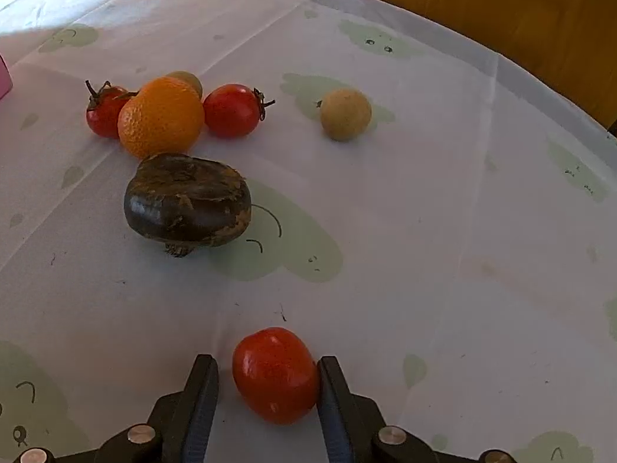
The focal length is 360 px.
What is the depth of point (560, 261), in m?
0.153
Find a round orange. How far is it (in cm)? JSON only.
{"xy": [163, 119], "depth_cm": 13.5}
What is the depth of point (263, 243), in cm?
14.5
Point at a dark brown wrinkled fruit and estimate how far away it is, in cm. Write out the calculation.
Location: (183, 202)
Opposite edges: (125, 193), (250, 220)
Apparent span = sqrt((250 - 125)**2 + (220 - 193)**2) = 128 px
Actual span ~ 4.5 cm
Depth = focal length * actual span / apparent span = 360 * 4.5 / 128 = 12.7 cm
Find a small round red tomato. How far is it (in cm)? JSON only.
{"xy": [274, 369], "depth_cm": 10.5}
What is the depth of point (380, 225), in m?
0.153
